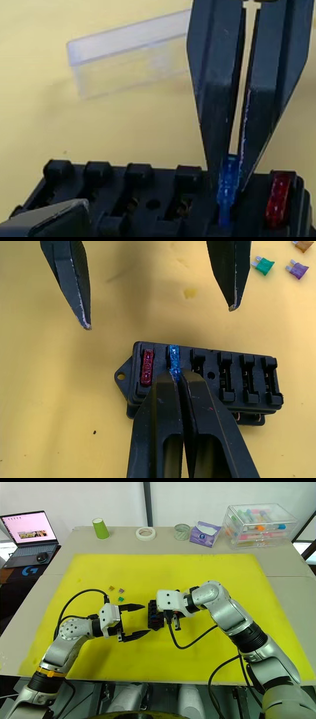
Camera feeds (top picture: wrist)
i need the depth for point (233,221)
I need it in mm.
Roughly 126 millimetres.
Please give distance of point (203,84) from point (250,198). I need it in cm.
Looks like 3.6 centimetres.
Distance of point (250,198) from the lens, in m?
That's 0.133 metres.
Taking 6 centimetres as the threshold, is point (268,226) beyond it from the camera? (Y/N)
Y
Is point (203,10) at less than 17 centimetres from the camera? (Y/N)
Y
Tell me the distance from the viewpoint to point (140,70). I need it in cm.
Maybe 26.9 centimetres.
